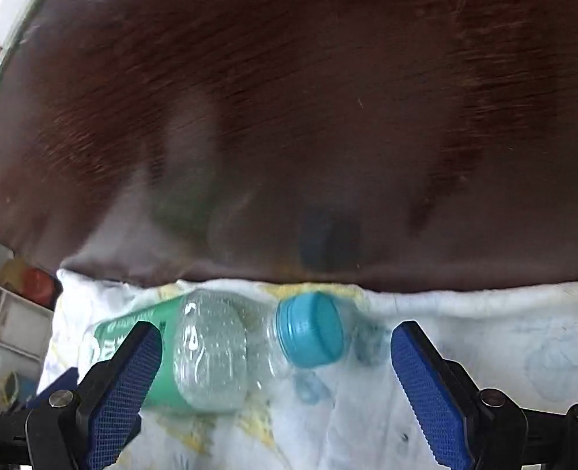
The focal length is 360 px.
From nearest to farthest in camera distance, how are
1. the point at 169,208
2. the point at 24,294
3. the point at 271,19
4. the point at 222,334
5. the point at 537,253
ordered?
the point at 271,19
the point at 537,253
the point at 169,208
the point at 222,334
the point at 24,294

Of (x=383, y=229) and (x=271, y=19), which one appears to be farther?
(x=383, y=229)

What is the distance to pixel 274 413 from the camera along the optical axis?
0.16 m

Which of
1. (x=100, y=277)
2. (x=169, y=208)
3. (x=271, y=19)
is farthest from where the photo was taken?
(x=100, y=277)

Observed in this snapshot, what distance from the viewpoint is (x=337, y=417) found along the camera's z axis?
5.59 inches

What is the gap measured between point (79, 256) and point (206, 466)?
17.3cm

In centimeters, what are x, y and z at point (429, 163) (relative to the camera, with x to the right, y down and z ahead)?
(3.1, -1.6, 7.3)

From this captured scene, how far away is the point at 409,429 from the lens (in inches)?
4.85

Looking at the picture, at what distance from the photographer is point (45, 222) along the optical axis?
183mm

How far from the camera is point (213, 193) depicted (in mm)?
107

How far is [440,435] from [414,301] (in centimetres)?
6.2

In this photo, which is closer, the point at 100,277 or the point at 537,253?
the point at 537,253

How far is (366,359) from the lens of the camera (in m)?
0.15

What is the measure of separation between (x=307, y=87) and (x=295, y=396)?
141 mm

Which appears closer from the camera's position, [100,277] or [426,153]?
[426,153]

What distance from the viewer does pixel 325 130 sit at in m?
0.07

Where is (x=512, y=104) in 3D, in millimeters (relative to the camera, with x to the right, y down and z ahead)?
(41, -24, 53)

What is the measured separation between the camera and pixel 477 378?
0.12 meters

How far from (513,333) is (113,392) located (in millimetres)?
139

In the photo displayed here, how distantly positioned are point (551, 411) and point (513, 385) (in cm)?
2.1

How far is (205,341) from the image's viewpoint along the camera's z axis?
5.59 inches

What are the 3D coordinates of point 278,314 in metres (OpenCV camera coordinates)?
(-0.004, 0.031, 0.137)

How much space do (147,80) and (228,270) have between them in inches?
4.33
